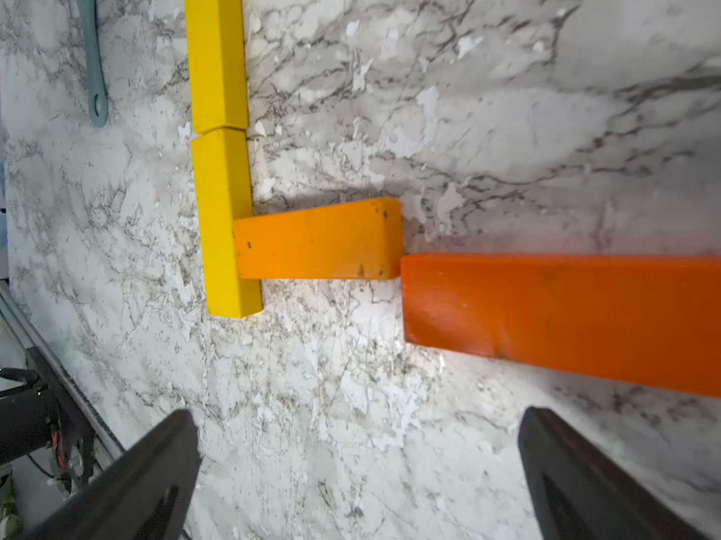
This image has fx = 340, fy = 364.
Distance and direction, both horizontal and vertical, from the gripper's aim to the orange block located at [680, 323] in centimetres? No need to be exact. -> Right: 8 cm, then up: 4 cm
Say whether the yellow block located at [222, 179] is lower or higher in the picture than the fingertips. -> Higher
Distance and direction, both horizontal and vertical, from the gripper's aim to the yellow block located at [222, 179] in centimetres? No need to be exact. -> Left: 7 cm, then up: 3 cm
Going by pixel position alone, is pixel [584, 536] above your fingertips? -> No
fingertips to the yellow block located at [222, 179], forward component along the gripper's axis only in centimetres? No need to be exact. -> Roughly 11 cm
